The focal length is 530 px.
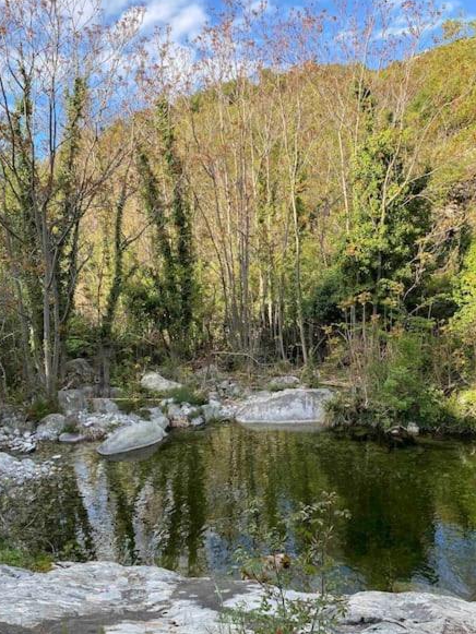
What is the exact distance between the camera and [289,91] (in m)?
17.9

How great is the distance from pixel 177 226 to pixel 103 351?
16.3ft

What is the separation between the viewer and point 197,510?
773cm

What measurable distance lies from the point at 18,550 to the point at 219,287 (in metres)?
16.7

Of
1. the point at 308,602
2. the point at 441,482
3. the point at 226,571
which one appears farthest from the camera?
the point at 441,482

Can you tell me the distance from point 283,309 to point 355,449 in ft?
32.2

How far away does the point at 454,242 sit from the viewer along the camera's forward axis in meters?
15.9

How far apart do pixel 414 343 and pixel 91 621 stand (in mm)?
10982

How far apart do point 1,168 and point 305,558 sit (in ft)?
46.2

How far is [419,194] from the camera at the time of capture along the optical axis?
14.9 metres

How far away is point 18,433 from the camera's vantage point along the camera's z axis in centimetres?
1216

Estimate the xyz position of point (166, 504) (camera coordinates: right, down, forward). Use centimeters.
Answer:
(-109, 286, 799)

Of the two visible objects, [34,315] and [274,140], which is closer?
[34,315]

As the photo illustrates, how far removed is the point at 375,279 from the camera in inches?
608

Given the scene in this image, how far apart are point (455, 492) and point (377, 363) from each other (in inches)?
183

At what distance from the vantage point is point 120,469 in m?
9.76

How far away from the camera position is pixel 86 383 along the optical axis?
1613 cm

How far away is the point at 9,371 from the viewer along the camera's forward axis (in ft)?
48.9

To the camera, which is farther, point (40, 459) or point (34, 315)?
point (34, 315)

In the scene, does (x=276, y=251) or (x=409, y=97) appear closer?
(x=409, y=97)

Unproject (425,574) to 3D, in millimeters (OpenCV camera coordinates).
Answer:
(2041, 2810, 5726)

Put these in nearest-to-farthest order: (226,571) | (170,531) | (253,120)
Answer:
(226,571) < (170,531) < (253,120)

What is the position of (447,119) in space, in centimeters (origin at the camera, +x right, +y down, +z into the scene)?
(666, -629, 1703)
